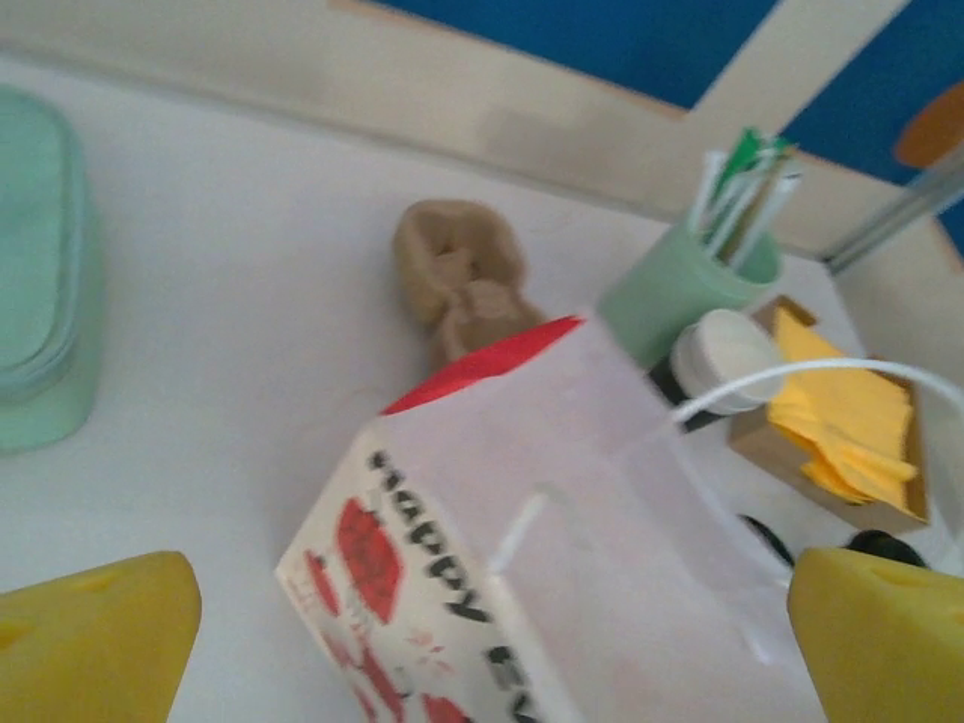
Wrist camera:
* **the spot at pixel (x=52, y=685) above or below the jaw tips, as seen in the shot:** Below.
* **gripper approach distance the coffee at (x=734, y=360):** 369 millimeters.
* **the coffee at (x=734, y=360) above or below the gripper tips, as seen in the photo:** Above.
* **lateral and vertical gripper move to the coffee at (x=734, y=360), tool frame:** Right by 202 millimeters, then down by 138 millimeters.
